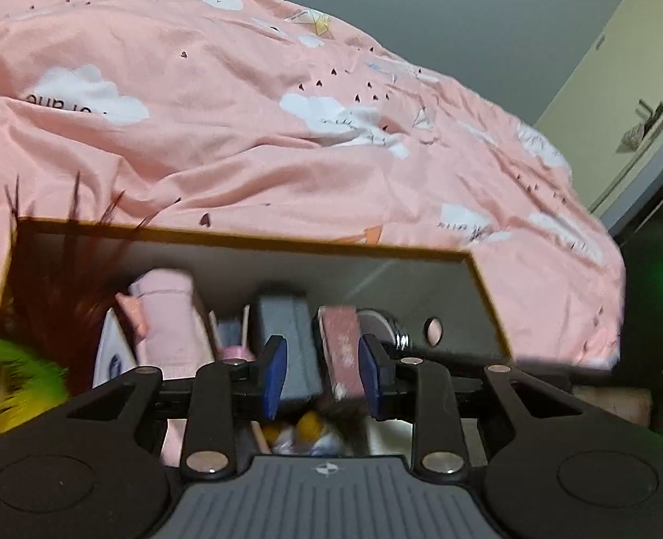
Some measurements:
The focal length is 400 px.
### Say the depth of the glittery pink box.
0.235 m

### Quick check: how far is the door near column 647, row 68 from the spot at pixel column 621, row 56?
0.227 m

